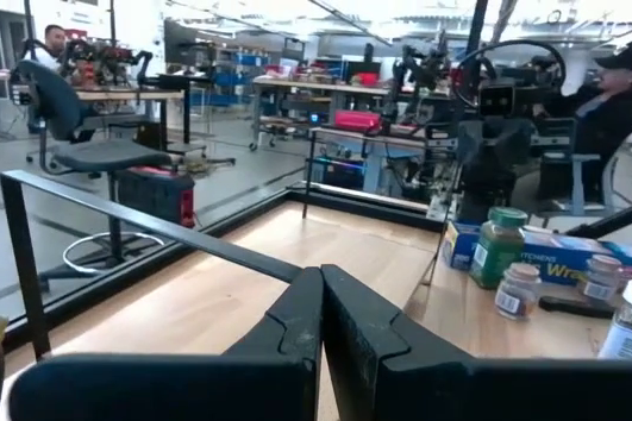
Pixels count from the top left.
What distance is the spice jar seen at (517, 296) from the camera at?
17.6 inches

What is the maximum extent of the spice jar seen at (517, 296)?
2.7 inches

